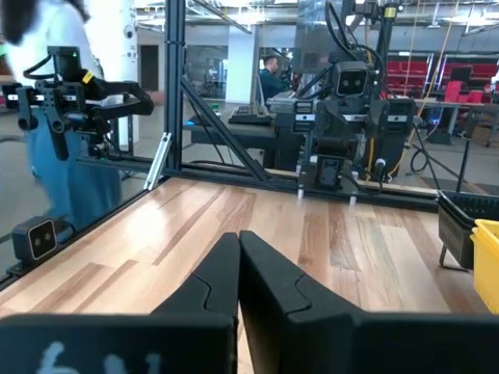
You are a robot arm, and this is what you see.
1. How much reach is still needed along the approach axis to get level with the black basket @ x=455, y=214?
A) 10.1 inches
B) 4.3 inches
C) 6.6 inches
A)
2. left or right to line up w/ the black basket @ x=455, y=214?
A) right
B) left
A)
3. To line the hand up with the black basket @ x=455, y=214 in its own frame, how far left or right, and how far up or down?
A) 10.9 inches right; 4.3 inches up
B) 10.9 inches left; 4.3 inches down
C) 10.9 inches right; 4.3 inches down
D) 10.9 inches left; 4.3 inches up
C)
